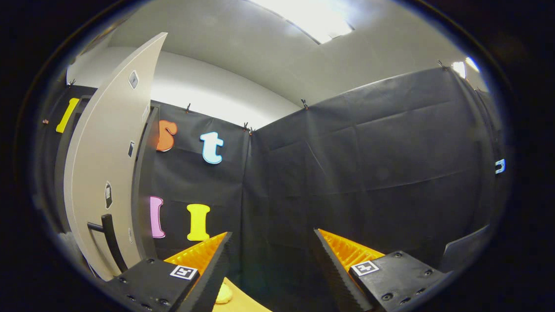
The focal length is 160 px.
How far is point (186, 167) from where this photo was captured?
0.884 m

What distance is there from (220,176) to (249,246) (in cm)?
60.3

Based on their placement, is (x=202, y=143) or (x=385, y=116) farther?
(x=202, y=143)

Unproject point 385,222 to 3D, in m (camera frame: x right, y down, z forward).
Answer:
(0.436, 0.293, 0.470)

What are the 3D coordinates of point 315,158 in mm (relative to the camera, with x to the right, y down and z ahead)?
(201, 15, 806)

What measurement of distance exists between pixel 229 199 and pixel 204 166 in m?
0.314

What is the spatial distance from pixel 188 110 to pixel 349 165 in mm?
1118

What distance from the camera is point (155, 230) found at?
1.943 feet

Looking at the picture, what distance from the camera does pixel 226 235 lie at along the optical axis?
5.08 inches

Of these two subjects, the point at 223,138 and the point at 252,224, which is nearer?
the point at 252,224

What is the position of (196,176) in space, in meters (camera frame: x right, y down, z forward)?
(-0.522, 0.151, 0.916)

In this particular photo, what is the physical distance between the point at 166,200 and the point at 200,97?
1.054 meters

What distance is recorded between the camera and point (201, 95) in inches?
49.61

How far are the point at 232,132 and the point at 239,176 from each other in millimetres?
410

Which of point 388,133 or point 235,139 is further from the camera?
point 235,139

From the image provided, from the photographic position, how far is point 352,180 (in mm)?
633

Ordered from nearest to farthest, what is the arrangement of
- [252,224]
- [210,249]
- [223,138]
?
[210,249] < [252,224] < [223,138]

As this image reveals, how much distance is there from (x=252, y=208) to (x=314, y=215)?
0.478 metres

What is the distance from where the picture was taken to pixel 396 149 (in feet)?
1.731

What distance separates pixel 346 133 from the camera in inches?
28.17

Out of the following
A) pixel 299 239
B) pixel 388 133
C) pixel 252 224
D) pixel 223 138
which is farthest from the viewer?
pixel 223 138

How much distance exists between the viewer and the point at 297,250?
701 millimetres

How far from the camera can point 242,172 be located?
117.8 centimetres
